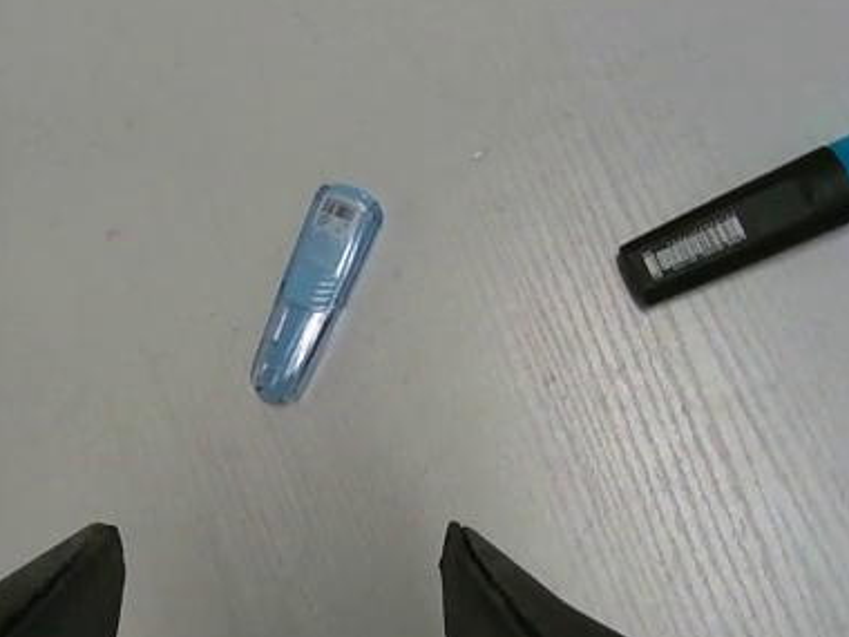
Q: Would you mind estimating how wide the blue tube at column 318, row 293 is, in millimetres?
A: I'd put it at 25 mm.
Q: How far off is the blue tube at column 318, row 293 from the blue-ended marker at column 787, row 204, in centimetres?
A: The distance is about 16.2 cm.
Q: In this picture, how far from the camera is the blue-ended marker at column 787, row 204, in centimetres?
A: The blue-ended marker at column 787, row 204 sits about 28.8 cm away.
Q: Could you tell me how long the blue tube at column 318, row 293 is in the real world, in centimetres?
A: It measures roughly 8.7 cm.
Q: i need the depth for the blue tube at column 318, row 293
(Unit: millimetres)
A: Somewhere near 328 mm.
